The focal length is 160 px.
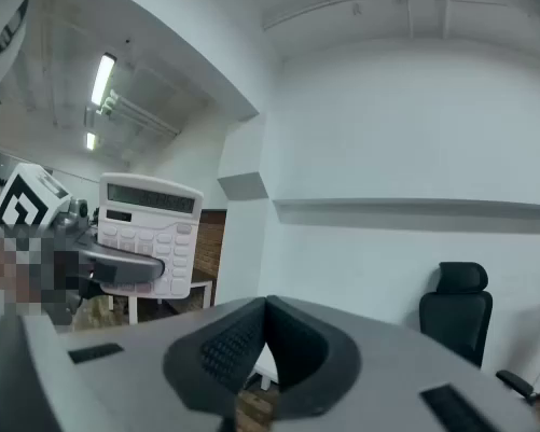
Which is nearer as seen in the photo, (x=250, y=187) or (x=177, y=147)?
(x=250, y=187)

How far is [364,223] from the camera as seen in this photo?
0.945 m

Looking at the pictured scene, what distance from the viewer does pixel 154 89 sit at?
186.7cm

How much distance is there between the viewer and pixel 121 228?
0.130 metres

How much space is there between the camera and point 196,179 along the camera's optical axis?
183.3 cm

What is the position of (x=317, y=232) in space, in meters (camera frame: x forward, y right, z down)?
(1.095, 0.326, 0.111)

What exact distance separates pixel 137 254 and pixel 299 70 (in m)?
1.948

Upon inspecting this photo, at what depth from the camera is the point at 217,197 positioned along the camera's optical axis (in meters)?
1.550

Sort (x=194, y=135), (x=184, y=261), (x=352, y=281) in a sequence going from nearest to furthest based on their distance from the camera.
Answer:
(x=184, y=261) < (x=352, y=281) < (x=194, y=135)

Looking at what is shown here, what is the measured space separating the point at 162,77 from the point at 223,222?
2.297 metres

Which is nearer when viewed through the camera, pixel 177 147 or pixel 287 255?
pixel 287 255

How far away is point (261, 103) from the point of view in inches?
46.03

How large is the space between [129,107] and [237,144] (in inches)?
94.29

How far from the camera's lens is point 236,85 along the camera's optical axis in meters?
0.939

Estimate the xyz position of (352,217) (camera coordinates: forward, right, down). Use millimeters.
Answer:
(991, 536, 8)

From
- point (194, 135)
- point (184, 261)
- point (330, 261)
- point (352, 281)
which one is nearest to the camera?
point (184, 261)

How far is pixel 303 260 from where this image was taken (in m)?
1.106

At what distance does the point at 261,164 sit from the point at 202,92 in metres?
2.044

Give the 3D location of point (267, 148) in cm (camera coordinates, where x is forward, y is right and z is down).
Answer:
(110.5, -1.3, -48.3)

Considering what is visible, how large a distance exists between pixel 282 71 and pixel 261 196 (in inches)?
58.00

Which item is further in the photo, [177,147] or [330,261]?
[177,147]

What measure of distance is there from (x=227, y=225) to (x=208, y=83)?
108.3 centimetres

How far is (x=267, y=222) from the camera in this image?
1.109m
